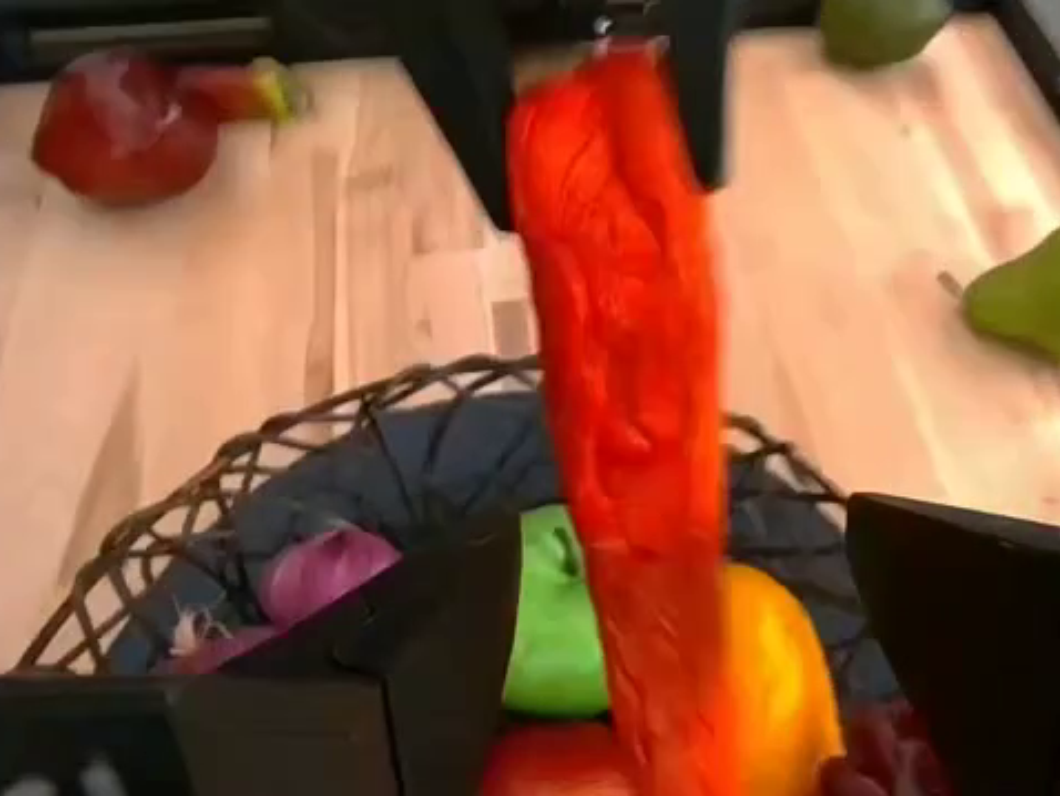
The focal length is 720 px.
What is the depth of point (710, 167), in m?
0.110
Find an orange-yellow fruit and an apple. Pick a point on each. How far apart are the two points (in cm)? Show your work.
Orange-yellow fruit: at (792, 739), depth ~ 23.5 cm
Apple: at (555, 684), depth ~ 24.7 cm
Difference across the image ~ 8.0 cm
Depth difference = 24.7 - 23.5 = 1.2 cm
Distance = sqrt(difference across the image**2 + depth difference**2) = sqrt(8.0**2 + 1.2**2) = 8.1 cm
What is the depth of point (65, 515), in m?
0.339
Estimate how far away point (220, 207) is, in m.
0.427
